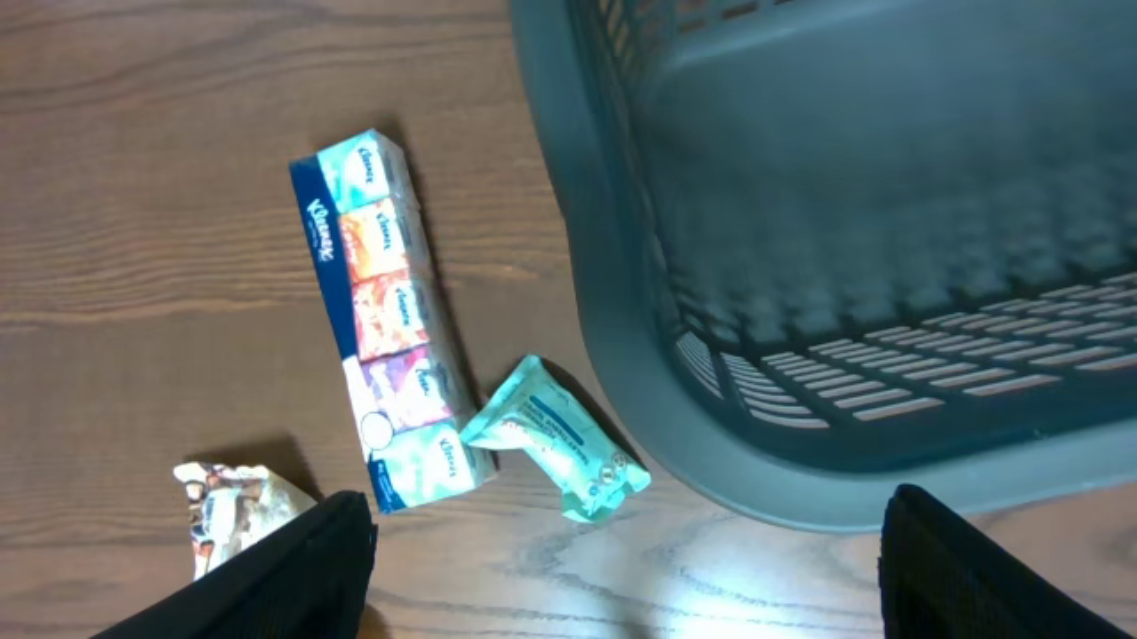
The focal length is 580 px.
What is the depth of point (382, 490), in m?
0.40
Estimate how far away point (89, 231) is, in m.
0.51
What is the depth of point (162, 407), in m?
0.49
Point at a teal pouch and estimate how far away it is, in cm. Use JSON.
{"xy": [535, 419], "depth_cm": 40.0}
